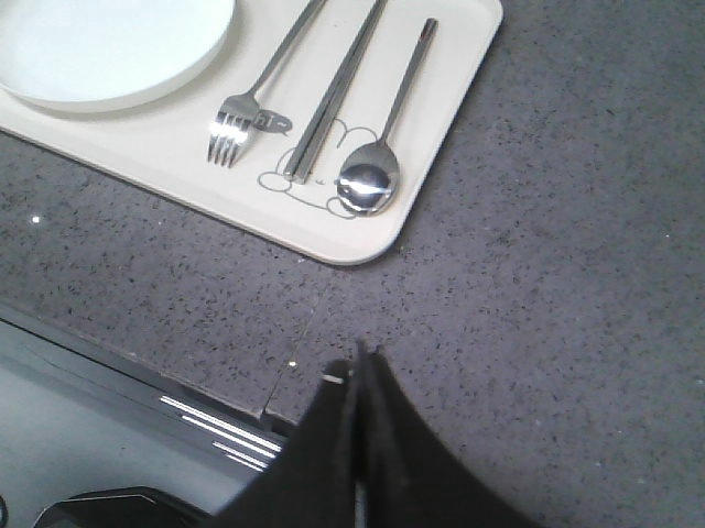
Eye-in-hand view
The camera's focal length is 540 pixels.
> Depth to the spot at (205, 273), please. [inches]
I'd estimate 12.2 in.
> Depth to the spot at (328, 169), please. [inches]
I'd estimate 13.5 in.
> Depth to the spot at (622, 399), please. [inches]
I'd estimate 10.9 in.
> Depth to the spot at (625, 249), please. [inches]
I'd estimate 12.6 in.
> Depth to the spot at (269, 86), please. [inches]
I'd estimate 15.0 in.
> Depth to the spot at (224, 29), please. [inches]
I'd estimate 15.0 in.
